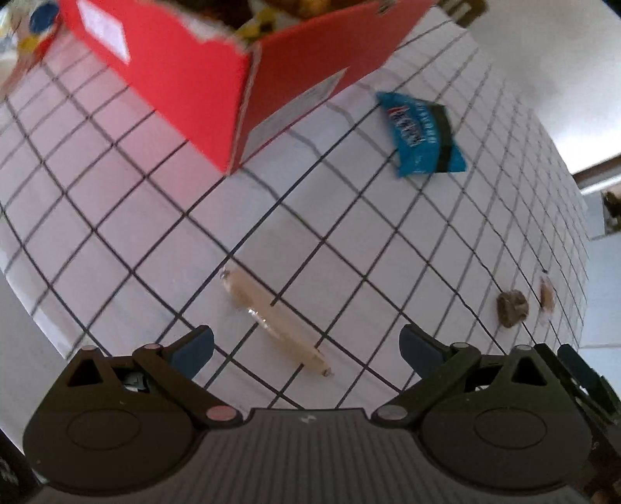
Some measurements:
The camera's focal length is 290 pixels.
Q1. Give the depth of the blue packet relative to the camera. Use inches.
A1. About 7.8 inches.

Q2. Where in the image can you see the checked tablecloth?
A2. column 349, row 240

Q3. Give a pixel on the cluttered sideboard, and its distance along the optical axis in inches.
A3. Not found.

Q4. distance camera the spot at pixel column 299, row 250
Use inches.
A4. About 7.1 inches.

